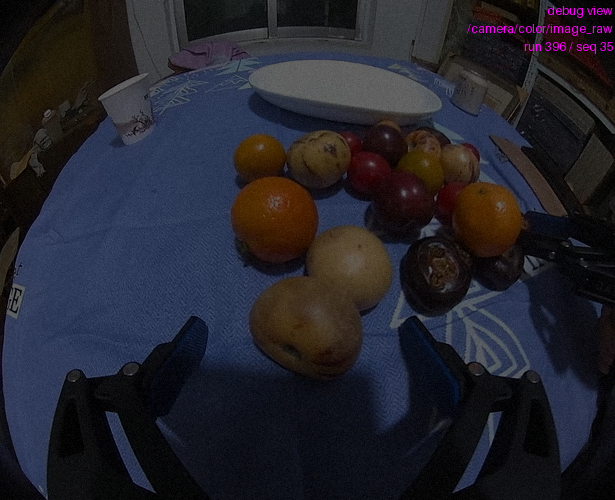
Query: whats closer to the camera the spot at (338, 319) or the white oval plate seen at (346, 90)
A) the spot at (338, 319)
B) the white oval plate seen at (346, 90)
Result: A
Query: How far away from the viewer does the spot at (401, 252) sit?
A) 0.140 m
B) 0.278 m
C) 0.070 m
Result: A
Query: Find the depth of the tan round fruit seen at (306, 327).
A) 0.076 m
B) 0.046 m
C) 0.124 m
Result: A
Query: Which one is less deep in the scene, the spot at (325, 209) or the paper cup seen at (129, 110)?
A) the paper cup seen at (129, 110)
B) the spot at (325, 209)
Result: B
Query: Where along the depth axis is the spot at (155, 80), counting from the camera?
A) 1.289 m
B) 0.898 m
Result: B
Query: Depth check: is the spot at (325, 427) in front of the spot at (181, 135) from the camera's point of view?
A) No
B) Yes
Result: B
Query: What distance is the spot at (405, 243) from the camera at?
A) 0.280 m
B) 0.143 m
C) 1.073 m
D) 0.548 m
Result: B
